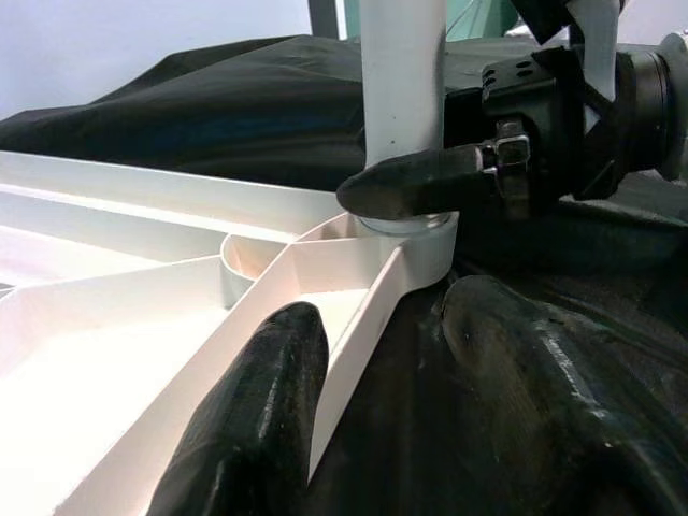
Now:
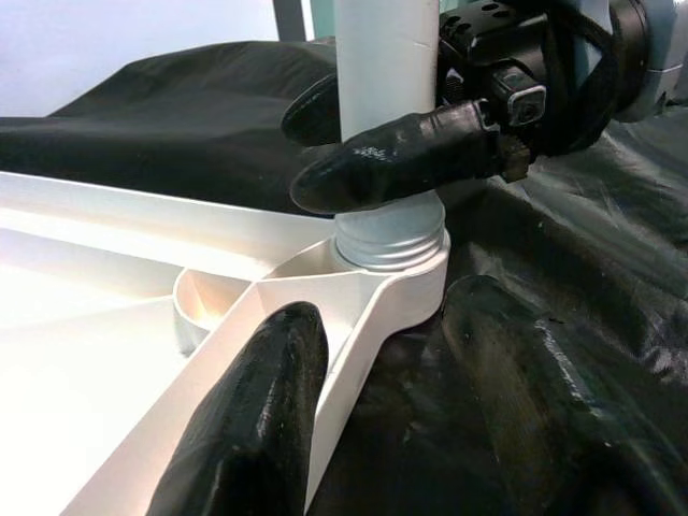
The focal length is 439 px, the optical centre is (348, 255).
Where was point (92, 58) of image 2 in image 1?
[134, 49]
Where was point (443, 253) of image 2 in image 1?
moved
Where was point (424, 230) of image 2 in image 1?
moved
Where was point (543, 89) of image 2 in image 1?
moved
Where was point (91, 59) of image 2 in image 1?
[133, 50]
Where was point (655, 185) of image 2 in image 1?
out of view
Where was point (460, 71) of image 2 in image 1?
moved
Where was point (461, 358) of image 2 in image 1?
on the gripper
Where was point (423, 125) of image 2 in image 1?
moved
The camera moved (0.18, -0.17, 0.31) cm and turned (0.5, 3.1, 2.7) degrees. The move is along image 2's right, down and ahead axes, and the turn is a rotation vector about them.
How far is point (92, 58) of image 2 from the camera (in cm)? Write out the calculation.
Same point in image 1: (134, 49)
Lens distortion: small
Corrected for the turn = (134, 49) rotated by (-0.5, -3.1, -2.7) degrees = (95, 59)
Shift in x = 95 − 92 = 3 px, too small to triangulate
Estimated depth ≈ 53.5 cm
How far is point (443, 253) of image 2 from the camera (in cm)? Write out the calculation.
Same point in image 1: it moved, so can't triangulate
Estimated depth ≈ 19.6 cm
